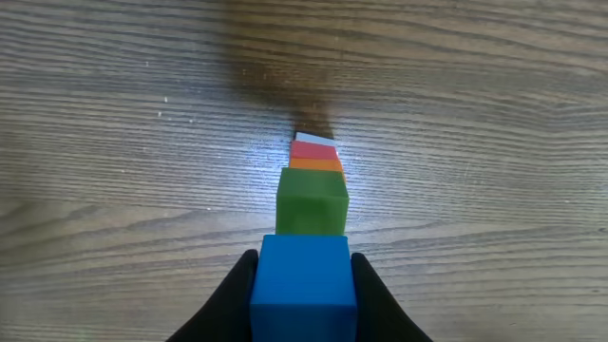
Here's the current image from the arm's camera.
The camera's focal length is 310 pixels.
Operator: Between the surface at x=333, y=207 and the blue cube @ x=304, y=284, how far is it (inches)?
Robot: approximately 1.6 inches
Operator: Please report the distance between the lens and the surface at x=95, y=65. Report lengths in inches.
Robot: approximately 7.6 inches
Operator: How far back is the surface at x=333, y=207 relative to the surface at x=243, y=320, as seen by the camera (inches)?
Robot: approximately 1.8 inches
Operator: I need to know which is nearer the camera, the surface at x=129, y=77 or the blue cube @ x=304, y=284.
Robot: the blue cube @ x=304, y=284
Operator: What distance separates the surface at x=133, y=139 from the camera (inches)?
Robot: approximately 8.3 inches
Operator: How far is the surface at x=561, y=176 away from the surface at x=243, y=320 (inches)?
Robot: approximately 9.9 inches
